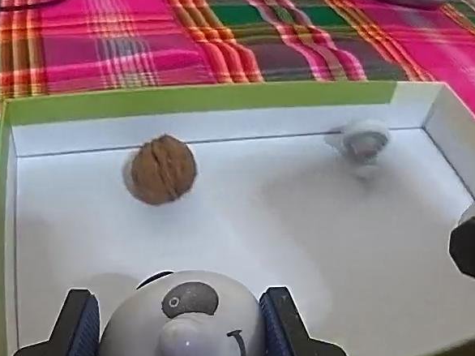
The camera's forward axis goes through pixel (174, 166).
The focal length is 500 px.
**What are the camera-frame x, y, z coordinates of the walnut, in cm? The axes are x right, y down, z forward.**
(-0.6, -0.2, 20.8)

